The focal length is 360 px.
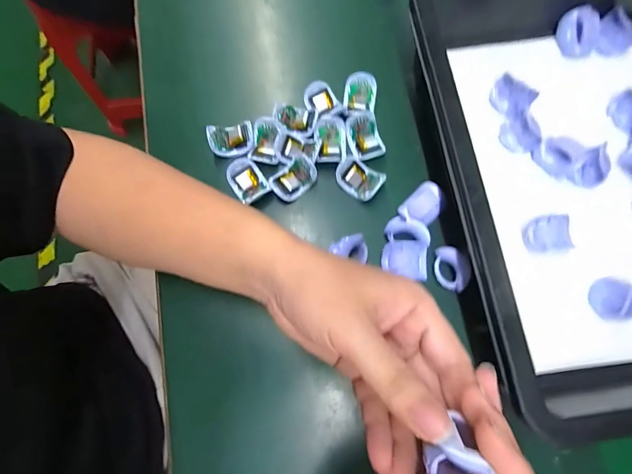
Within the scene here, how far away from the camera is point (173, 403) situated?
1.354ft

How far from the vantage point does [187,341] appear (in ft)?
1.433

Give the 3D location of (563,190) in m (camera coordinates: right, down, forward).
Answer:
(0.234, -0.044, 0.347)

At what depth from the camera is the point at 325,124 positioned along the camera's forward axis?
1.136ft

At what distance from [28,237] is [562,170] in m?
0.450

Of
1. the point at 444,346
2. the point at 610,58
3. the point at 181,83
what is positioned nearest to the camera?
the point at 444,346

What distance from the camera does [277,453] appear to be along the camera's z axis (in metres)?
0.386

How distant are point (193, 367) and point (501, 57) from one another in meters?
0.478

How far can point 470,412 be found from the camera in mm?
176

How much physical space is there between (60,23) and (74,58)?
14.6 cm

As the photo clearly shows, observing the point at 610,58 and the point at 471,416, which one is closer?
the point at 471,416

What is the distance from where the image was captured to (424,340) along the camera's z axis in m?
0.214

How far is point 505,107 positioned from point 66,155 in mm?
388

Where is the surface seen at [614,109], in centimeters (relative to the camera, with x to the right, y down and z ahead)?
(28.3, -12.1, 34.8)

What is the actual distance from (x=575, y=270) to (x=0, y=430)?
0.513 m

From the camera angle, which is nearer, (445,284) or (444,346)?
(444,346)

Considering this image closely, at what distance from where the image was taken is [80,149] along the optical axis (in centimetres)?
28.6

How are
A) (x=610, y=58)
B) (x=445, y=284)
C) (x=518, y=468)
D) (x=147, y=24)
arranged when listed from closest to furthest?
1. (x=518, y=468)
2. (x=445, y=284)
3. (x=610, y=58)
4. (x=147, y=24)

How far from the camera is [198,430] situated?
1.322 ft

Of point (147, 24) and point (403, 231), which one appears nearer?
point (403, 231)

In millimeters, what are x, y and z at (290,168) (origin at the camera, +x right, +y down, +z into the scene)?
(-24, -65, 343)

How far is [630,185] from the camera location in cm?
33.0

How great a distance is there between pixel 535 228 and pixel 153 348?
0.429 meters
